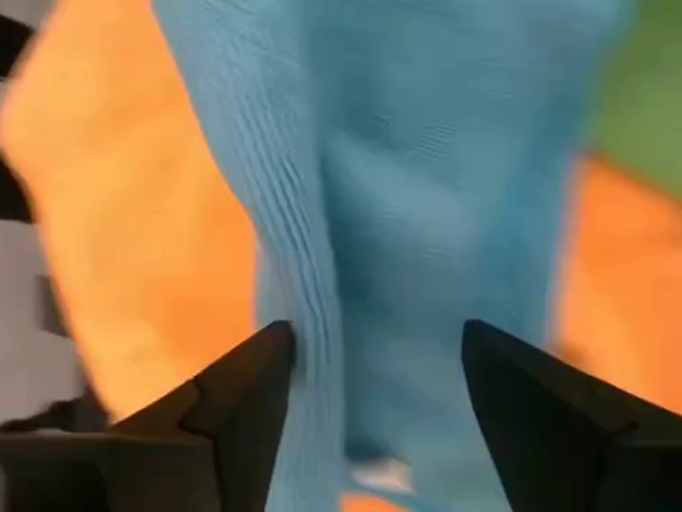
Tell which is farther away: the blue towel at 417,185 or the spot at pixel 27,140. spot at pixel 27,140
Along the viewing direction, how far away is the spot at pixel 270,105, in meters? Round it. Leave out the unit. 0.14
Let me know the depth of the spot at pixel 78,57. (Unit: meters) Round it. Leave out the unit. 0.19
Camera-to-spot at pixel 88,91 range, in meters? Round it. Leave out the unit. 0.19
